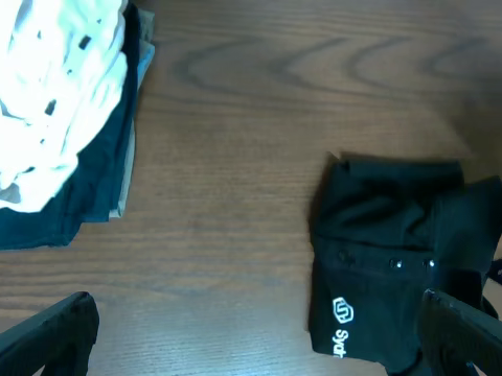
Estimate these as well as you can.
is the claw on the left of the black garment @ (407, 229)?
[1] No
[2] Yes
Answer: 2
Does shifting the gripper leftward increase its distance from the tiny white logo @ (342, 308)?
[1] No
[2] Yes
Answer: 2
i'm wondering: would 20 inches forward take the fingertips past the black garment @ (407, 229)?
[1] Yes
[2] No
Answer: 1
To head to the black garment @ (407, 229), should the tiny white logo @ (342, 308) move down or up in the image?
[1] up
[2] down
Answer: 1
